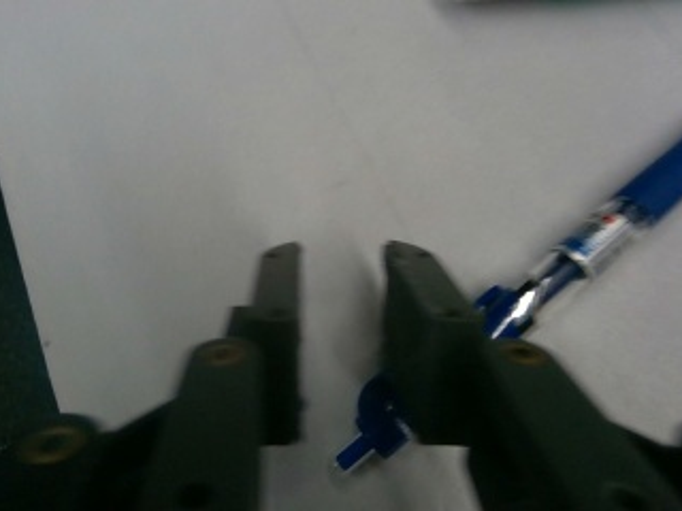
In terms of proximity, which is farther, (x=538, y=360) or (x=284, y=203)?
(x=284, y=203)

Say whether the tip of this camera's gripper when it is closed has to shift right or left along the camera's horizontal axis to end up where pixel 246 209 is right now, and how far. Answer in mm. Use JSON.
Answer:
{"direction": "left", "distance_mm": 27}

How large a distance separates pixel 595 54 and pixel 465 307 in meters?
0.104

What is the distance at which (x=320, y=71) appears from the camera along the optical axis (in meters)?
0.144

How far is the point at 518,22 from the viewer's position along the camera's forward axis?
14.2 centimetres

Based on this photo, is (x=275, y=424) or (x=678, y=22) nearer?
(x=275, y=424)

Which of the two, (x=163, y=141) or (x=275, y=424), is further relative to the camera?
(x=163, y=141)

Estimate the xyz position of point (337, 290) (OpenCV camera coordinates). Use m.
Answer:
(-0.001, 0.010, 0.129)

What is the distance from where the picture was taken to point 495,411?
0.212 ft

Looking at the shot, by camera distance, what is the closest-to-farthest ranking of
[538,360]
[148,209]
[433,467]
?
[538,360], [433,467], [148,209]

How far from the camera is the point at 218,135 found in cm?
14.2

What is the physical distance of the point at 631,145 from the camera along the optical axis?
5.20 inches

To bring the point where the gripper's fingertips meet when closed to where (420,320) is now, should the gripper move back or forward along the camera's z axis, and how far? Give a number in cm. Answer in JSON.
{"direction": "back", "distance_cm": 3.5}

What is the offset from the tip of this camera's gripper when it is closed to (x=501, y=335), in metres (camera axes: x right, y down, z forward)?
(0.040, 0.013, 0.004)

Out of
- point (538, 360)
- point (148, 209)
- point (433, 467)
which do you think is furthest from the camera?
point (148, 209)

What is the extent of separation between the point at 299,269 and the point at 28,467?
0.179 feet

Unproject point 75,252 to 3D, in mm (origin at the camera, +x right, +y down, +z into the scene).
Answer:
(-82, -1, 136)

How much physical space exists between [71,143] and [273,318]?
0.114m

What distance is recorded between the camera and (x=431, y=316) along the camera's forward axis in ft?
0.245

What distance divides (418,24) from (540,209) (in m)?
0.068

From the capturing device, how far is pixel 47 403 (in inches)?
5.08

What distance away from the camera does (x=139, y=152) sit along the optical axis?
0.142 meters

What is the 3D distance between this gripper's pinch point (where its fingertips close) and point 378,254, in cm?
2.2

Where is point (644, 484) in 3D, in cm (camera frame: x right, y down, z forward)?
(3.1, 2.4, 5.0)

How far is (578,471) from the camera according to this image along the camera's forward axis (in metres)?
0.051

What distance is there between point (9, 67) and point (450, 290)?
168 millimetres

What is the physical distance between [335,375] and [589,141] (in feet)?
0.310
